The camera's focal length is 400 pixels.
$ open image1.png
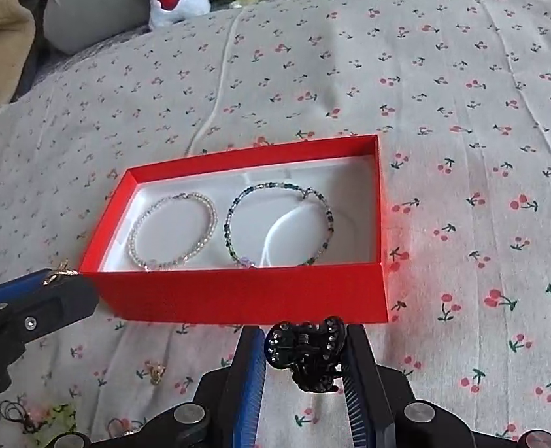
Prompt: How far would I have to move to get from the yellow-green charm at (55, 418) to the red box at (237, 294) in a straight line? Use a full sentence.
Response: The distance from the yellow-green charm at (55, 418) to the red box at (237, 294) is 15.8 cm.

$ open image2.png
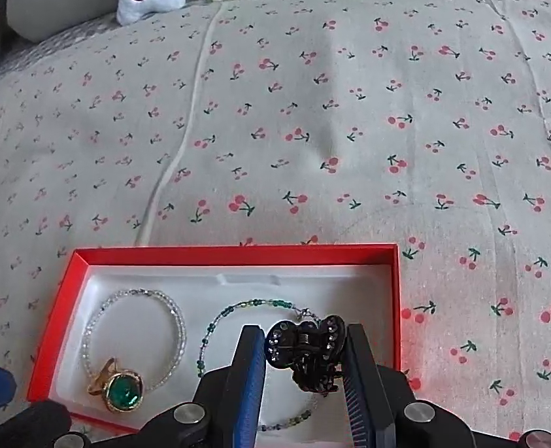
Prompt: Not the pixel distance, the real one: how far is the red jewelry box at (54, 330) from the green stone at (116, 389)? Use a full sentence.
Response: The 3D distance between the red jewelry box at (54, 330) and the green stone at (116, 389) comes to 5.8 cm.

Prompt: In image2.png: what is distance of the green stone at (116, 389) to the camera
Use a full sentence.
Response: The green stone at (116, 389) has a depth from the camera of 16.2 cm.

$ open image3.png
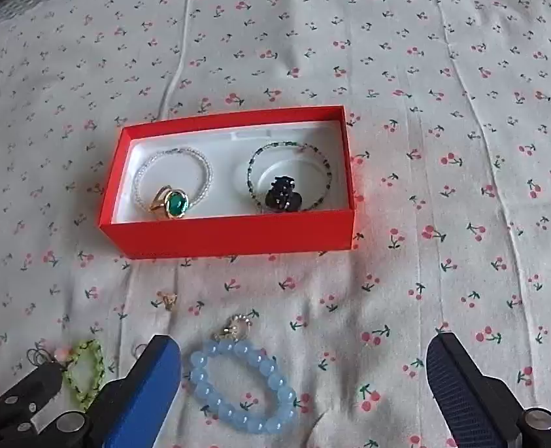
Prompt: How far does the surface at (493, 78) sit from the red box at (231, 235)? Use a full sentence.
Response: The Euclidean distance from the red box at (231, 235) to the surface at (493, 78) measures 31.4 cm.

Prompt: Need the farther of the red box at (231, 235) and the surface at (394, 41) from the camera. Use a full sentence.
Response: Seen from the camera, of the red box at (231, 235) and the surface at (394, 41) the further one is the surface at (394, 41).

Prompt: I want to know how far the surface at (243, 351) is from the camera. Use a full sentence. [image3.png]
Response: The distance between the lens and the surface at (243, 351) is 26.1 cm.

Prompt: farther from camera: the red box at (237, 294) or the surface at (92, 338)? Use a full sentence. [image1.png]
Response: Between the red box at (237, 294) and the surface at (92, 338), the more distant from the lens is the surface at (92, 338).

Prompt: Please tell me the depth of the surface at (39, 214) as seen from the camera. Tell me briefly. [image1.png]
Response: The surface at (39, 214) sits 37.9 cm from the camera.

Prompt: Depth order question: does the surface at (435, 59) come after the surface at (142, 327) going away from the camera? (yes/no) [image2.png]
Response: Yes

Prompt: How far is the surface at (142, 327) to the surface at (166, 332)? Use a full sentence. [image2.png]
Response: The real-world distance between the surface at (142, 327) and the surface at (166, 332) is approximately 1.5 cm.

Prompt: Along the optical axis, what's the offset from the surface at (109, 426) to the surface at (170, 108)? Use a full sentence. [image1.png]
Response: Seen from the camera, the surface at (170, 108) lies further off than the surface at (109, 426) by about 21.7 cm.

